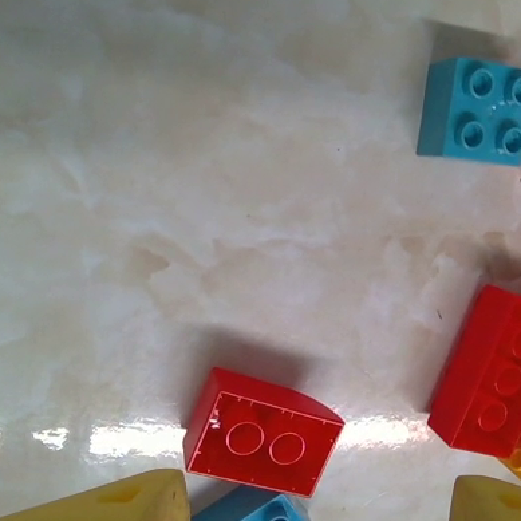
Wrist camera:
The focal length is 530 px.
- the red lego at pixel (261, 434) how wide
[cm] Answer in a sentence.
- I'd estimate 3.5 centimetres.
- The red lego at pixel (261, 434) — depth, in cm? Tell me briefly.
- About 18.1 centimetres from the camera.
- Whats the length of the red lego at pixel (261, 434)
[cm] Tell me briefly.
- around 5.1 centimetres
